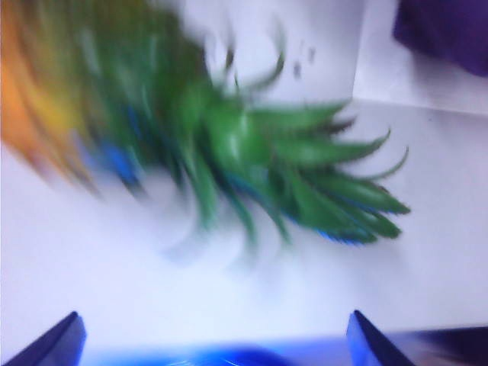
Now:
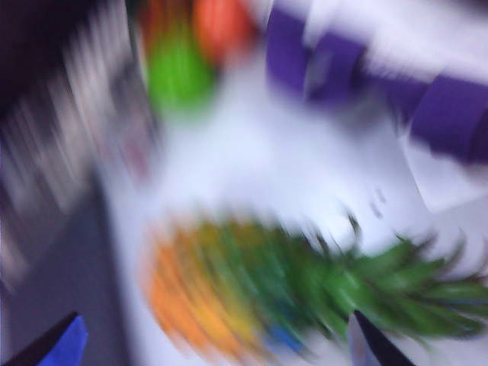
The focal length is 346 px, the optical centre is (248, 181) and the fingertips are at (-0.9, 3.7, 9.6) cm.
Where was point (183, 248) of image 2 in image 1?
out of view
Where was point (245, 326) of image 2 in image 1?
[58, 115]
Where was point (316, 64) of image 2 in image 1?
out of view
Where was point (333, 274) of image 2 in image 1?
[222, 108]
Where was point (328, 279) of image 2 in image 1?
[212, 111]
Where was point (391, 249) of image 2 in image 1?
[309, 113]
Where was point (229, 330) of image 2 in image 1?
[28, 111]
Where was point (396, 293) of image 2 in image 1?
[290, 164]
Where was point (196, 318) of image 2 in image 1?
out of view
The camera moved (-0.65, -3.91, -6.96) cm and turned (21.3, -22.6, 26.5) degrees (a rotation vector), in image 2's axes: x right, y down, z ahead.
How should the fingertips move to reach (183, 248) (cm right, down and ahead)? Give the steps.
In image 1: out of view, so can't triangulate
Depth by eye ≈ 24.4 cm
Right of the camera = (x - centre x) · depth / focal length = (183 - 248) · 24.4 / 346 = -4.6 cm
Down from the camera = (y - centre y) · depth / focal length = (248 - 181) · 24.4 / 346 = 4.7 cm
Offset = (right, down, depth) - fingertips = (-4.6, 4.7, 24.4) - (-0.9, 3.7, 9.6) = (-3.7, 1.0, 14.8) cm
Between the fingers? no
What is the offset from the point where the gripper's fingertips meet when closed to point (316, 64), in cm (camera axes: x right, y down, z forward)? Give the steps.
In image 1: out of view, so can't triangulate
Depth by eye ≈ 25.5 cm
Right of the camera = (x - centre x) · depth / focal length = (316 - 248) · 25.5 / 346 = 5.0 cm
Down from the camera = (y - centre y) · depth / focal length = (64 - 181) · 25.5 / 346 = -8.6 cm
Offset = (right, down, depth) - fingertips = (5.0, -8.6, 25.5) - (-0.9, 3.7, 9.6) = (5.9, -12.3, 15.9) cm
Between the fingers? no
